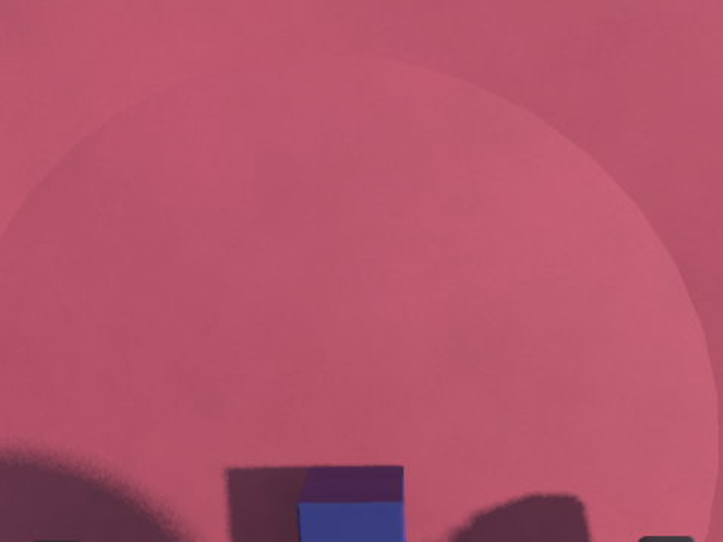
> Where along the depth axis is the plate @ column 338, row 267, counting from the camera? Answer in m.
It's roughly 0.160 meters from the lens.
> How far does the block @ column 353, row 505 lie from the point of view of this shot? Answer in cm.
Looks like 14.6 centimeters.
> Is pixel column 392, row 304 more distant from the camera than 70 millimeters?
Yes.
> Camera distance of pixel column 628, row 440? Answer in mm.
It's 161 millimeters away.
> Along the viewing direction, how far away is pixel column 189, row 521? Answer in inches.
About 6.6 inches from the camera.
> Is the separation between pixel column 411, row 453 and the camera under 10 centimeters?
No.
